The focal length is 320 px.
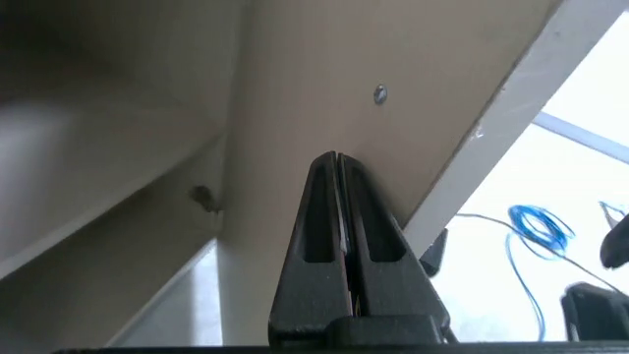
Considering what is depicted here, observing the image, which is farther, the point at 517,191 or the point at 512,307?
the point at 517,191

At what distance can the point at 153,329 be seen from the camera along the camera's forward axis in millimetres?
648

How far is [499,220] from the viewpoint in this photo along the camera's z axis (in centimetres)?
116.9

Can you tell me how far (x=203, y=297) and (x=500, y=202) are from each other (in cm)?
113.2

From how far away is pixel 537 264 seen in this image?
1.08 meters

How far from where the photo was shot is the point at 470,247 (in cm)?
103.8

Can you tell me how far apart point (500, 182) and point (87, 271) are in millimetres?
1430

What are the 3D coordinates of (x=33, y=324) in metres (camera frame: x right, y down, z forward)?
(-0.444, 0.228, 0.505)

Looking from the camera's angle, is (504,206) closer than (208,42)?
No

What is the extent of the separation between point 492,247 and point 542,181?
2.010ft

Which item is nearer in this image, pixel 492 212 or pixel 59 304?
pixel 59 304

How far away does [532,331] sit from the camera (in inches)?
35.11

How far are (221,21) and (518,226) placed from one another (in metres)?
1.23

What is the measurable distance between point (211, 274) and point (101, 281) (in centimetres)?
23.2

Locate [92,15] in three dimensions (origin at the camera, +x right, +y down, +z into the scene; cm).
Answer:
(-33.3, -25.1, 47.9)

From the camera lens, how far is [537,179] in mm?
1438

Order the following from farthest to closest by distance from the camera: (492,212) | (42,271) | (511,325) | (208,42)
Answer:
(492,212)
(511,325)
(42,271)
(208,42)

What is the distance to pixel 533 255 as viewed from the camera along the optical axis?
1.10 meters

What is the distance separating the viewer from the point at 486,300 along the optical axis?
92.2 centimetres

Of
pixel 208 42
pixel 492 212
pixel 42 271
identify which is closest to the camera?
pixel 208 42

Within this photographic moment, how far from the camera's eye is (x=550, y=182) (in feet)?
4.78

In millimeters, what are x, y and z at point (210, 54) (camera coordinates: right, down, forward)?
(-144, -179, 450)

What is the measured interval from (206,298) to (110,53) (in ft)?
1.72
